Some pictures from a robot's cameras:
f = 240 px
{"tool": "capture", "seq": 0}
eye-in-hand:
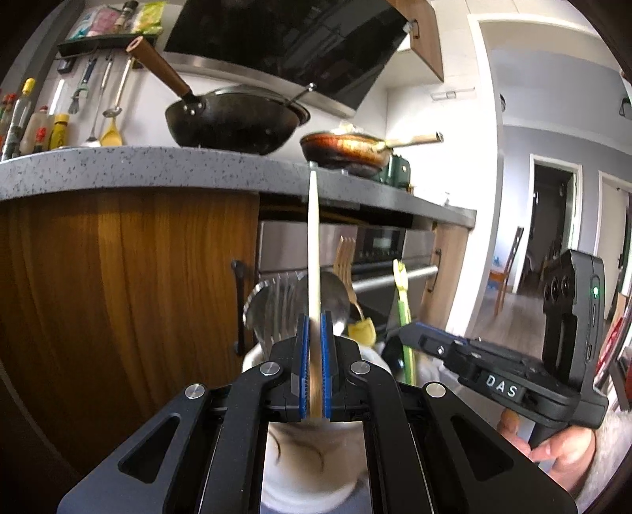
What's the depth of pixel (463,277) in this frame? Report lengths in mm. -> Approximately 1028 mm.
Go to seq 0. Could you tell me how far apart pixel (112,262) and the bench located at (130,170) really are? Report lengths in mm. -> approx 110 mm
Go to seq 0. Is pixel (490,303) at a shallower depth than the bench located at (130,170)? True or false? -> False
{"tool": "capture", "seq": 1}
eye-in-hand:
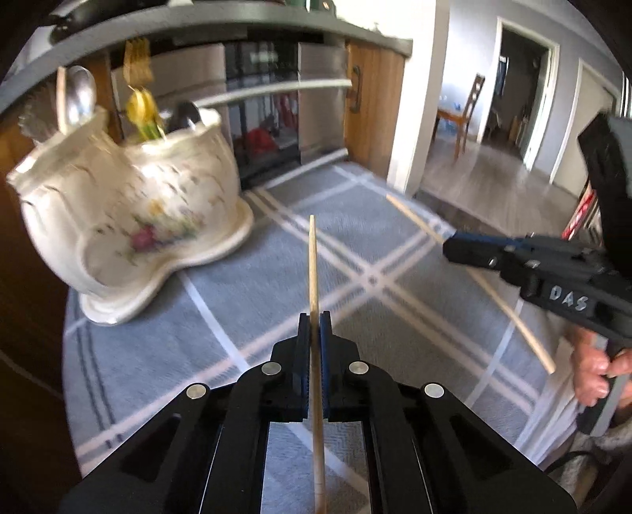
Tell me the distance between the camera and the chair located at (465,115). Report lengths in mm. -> 1565 mm or so.
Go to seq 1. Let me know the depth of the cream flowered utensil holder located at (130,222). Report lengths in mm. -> 121 mm.
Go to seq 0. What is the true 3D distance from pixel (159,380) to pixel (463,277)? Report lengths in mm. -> About 1217 mm.
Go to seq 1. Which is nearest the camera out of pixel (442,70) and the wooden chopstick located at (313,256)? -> That would be the wooden chopstick located at (313,256).
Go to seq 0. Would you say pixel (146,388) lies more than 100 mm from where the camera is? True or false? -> True
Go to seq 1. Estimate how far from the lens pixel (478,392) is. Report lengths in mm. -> 128 mm, roughly.
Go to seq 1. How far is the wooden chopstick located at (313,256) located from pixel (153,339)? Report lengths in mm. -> About 141 mm.
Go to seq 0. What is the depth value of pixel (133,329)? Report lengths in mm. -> It's about 242 mm away.
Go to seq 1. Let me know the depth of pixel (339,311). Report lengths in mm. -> It's roughly 179 mm from the lens.
